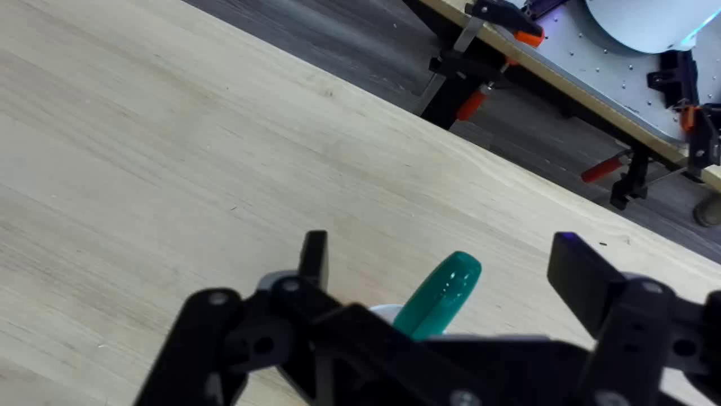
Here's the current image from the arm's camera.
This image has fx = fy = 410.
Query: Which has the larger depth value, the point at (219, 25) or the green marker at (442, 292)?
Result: The point at (219, 25) is the more distant one.
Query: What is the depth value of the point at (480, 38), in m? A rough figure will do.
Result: Estimated at 0.55 meters.
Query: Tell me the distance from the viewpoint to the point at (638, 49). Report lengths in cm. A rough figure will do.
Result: Roughly 54 centimeters.
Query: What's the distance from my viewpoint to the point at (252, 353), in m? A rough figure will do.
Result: 0.11 meters, roughly.
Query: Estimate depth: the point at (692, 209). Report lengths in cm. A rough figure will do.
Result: Maybe 162 centimeters.
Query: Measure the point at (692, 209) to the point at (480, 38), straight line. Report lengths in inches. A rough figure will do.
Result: About 62 inches apart.
